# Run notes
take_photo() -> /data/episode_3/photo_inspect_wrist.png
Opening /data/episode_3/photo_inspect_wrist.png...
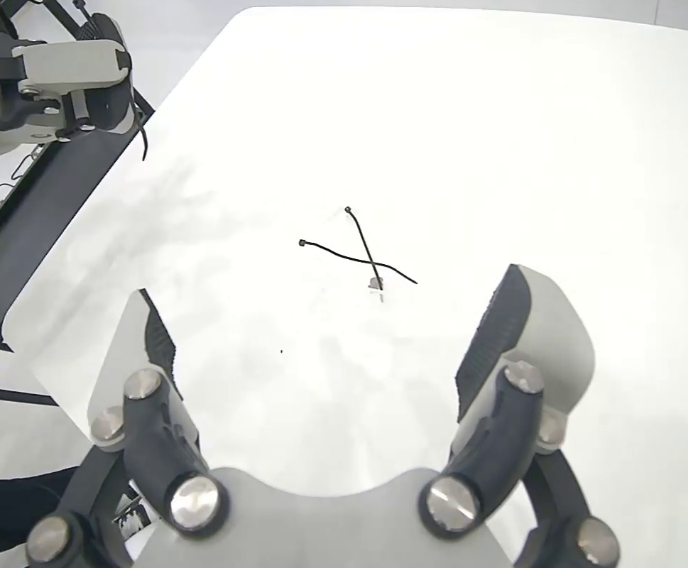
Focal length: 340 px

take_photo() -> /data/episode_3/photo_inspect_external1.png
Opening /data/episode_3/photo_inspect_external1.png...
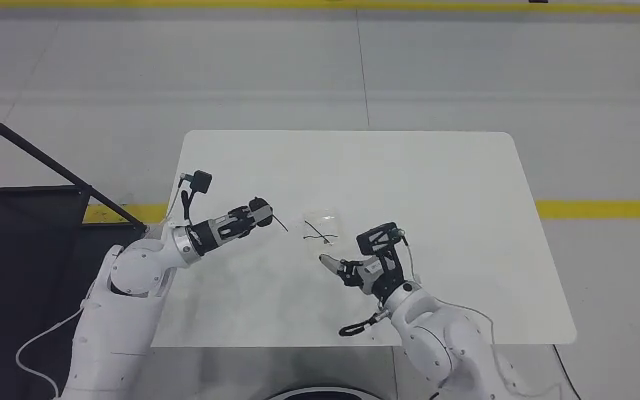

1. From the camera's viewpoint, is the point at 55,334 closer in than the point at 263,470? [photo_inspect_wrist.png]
No.
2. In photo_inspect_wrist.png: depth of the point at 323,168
About 35.3cm from the camera.
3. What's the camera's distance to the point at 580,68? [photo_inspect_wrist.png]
Close to 31.8cm.
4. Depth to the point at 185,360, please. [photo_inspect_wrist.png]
The depth is 31.0cm.
